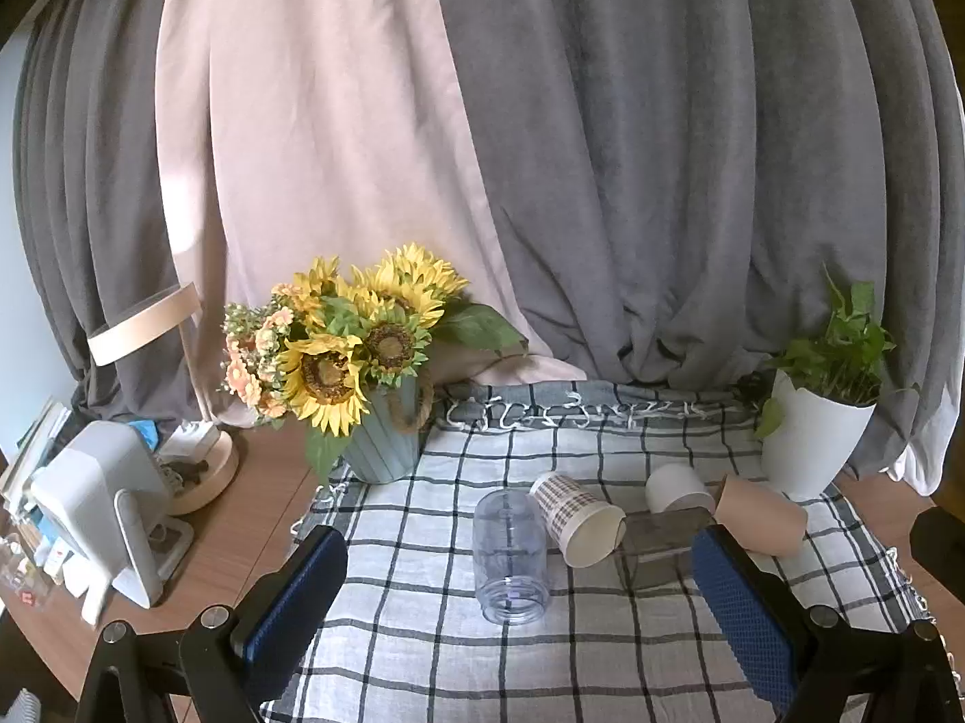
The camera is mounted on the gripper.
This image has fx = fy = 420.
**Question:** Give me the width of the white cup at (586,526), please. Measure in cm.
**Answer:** 6cm

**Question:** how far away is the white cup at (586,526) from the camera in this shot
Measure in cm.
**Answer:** 37cm

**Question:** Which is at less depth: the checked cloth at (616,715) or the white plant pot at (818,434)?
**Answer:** the checked cloth

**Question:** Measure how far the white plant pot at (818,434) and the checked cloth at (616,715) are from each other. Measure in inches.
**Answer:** 14in

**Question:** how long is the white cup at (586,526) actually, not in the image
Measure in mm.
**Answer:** 96mm

